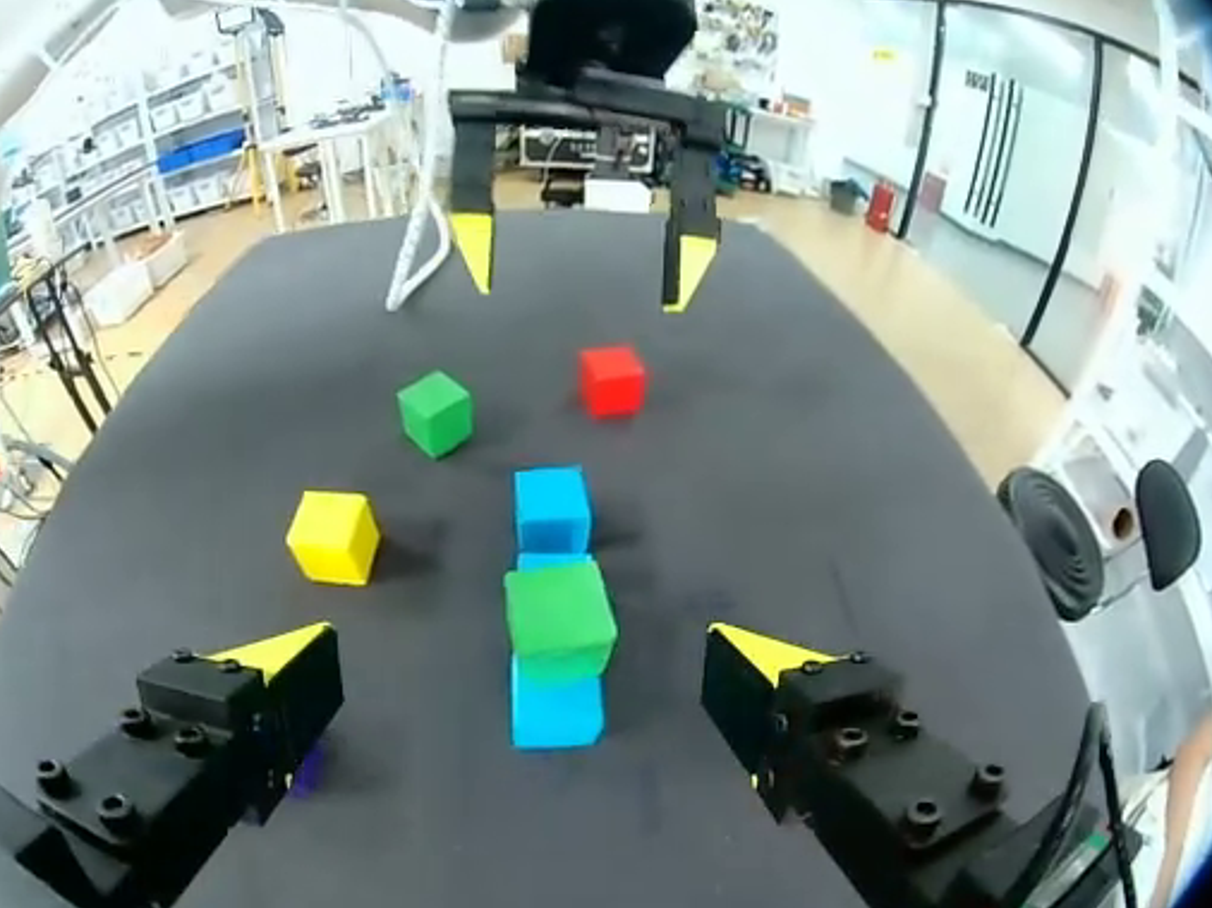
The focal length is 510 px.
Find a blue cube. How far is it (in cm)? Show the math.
Pixel: (554, 518)
Edges: (516, 509), (590, 509)
Size in pixels = 590 − 516 = 74 px
Real size ≈ 3.2 cm
Depth = focal length × real size / size in pixels = 510 × 3.2 / 74 = 22.1 cm
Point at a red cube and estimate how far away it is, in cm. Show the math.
Pixel: (611, 377)
Edges: (610, 348), (616, 415)
Size in pixels = √((616 − 610)² + (415 − 348)²) = 67 px
Real size ≈ 4.0 cm
Depth = focal length × real size / size in pixels = 510 × 4.0 / 67 = 30.4 cm
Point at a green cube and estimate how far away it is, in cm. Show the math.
Pixel: (437, 406)
Edges: (419, 382), (456, 447)
Size in pixels = √((456 − 419)² + (447 − 382)²) = 75 px
Real size ≈ 4.1 cm
Depth = focal length × real size / size in pixels = 510 × 4.1 / 75 = 27.9 cm
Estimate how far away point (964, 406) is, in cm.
161.5
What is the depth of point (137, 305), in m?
2.12
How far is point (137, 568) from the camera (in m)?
0.21
